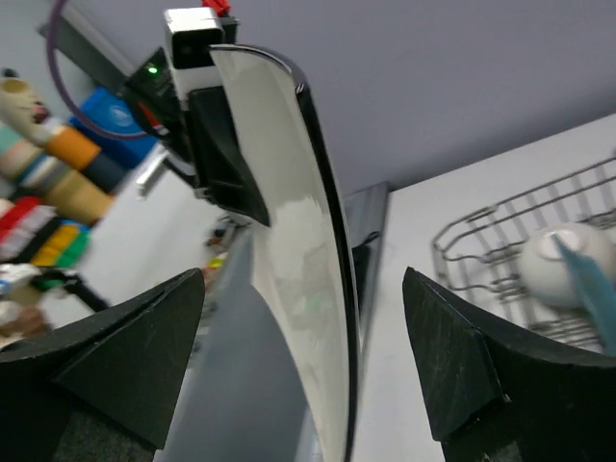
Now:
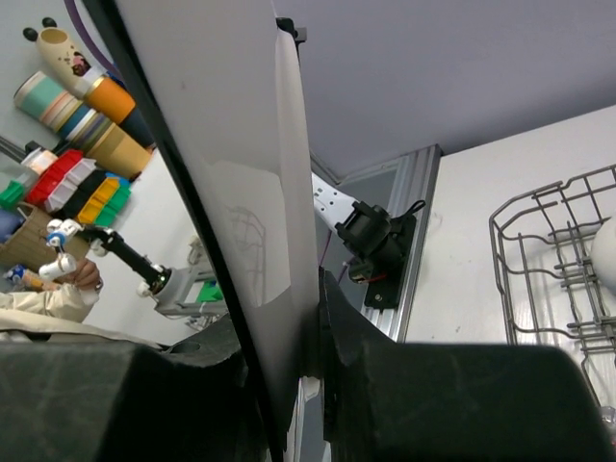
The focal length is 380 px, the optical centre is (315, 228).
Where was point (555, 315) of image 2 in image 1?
hidden
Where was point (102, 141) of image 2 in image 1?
[60, 188]
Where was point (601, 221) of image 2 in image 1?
[526, 240]
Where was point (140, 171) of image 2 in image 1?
[99, 217]
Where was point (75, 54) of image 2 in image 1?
[36, 103]
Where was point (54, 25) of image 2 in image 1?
[16, 76]
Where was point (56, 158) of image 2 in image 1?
[12, 205]
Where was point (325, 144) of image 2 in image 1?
hidden
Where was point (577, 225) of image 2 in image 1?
[508, 245]
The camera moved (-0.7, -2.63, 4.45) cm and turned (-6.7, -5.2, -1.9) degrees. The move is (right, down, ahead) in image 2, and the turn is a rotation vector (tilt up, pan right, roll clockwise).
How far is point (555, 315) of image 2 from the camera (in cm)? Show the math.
In image 1: hidden, so can't triangulate
Depth by eye ≈ 48.5 cm
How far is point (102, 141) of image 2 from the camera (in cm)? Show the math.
In image 1: (60, 188)
Lens distortion: small
With the camera's turn undone = (60, 188) rotated by (6.7, 5.2, 1.9) degrees = (105, 138)
Shift in x = 105 - 102 = 3 px, too small to triangulate
Depth by eye ≈ 225.2 cm
